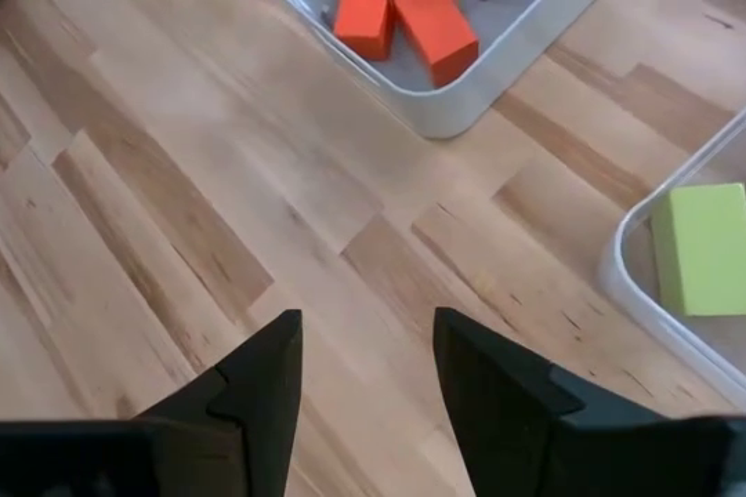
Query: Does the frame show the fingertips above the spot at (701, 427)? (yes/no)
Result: Yes
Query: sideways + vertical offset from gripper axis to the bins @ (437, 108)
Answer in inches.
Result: right by 1.8, up by 1.7
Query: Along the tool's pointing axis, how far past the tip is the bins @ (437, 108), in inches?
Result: 5.9
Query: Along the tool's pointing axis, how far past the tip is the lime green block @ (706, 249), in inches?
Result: 3.8
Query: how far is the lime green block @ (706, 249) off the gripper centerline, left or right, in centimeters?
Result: right by 16.3
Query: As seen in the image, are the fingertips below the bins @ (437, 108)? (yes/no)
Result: Yes
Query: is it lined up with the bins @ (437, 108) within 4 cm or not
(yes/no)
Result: No
